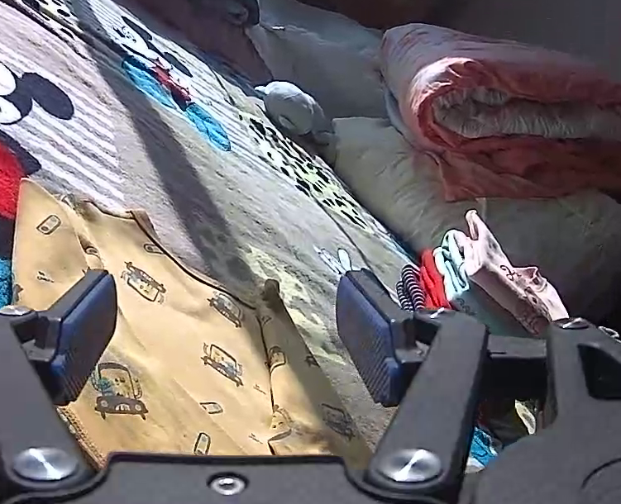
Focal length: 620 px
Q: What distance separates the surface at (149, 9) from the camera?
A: 119.1 cm
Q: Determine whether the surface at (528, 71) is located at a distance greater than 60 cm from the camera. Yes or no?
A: yes
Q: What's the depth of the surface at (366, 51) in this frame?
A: 154.9 cm
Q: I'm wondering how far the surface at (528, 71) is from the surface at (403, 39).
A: 37.7 cm
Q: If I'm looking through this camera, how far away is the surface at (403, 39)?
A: 142.4 cm
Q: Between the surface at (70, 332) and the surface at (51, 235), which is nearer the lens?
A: the surface at (70, 332)
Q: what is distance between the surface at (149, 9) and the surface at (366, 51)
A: 60.6 cm
